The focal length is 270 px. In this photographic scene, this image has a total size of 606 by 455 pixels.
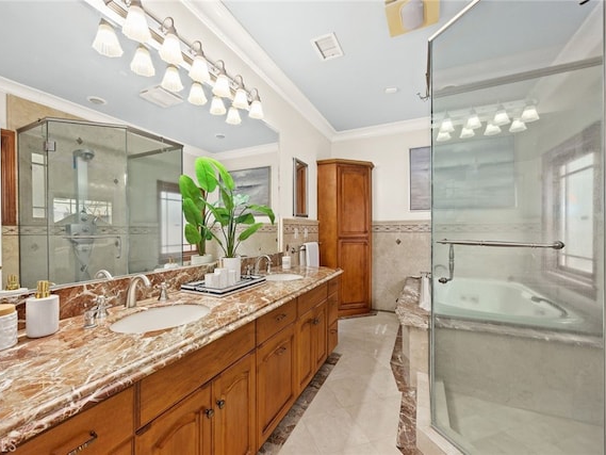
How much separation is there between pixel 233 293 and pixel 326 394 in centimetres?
111

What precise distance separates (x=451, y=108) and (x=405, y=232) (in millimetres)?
2333

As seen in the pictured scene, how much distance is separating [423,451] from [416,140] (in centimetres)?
336

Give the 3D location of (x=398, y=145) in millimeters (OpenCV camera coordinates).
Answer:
(1317, -1136, 3773)

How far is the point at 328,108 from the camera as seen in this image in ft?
10.5

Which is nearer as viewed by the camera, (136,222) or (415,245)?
(136,222)

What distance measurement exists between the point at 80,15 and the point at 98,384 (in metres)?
1.41

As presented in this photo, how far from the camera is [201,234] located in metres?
1.70

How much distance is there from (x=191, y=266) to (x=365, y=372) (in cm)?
165

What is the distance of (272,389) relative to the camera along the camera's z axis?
4.57 feet

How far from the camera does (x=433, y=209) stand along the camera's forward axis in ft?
5.26

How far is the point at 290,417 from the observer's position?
1688 mm

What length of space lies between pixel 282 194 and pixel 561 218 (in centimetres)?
191

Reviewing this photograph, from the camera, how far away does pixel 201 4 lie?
1.63 m

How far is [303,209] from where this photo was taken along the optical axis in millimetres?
3100

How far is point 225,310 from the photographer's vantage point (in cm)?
113

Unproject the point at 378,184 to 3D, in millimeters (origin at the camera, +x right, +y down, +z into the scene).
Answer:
(1073, -611, 3892)

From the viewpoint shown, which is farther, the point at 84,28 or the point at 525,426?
the point at 525,426

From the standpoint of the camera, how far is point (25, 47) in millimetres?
917

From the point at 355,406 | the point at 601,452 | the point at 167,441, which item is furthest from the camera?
the point at 355,406

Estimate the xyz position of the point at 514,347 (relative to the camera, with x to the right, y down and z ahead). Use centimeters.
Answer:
(113, 64, 148)

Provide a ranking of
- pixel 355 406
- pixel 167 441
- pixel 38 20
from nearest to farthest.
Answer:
pixel 167 441 → pixel 38 20 → pixel 355 406

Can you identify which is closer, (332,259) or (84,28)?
(84,28)
